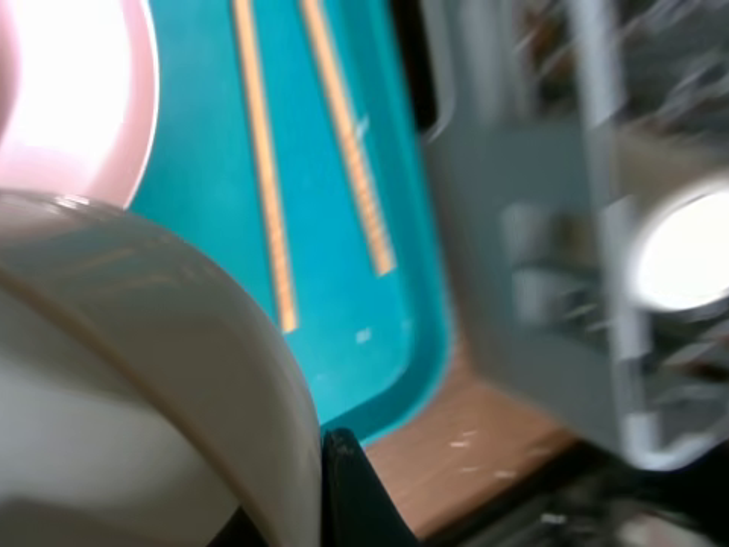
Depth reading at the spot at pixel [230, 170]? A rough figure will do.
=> The spot at pixel [230, 170] is at a depth of 0.21 m.
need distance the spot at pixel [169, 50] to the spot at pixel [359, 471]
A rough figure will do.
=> The 3D distance between the spot at pixel [169, 50] and the spot at pixel [359, 471] comes to 0.19 m.
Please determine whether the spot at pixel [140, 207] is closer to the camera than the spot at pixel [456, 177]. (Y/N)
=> Y
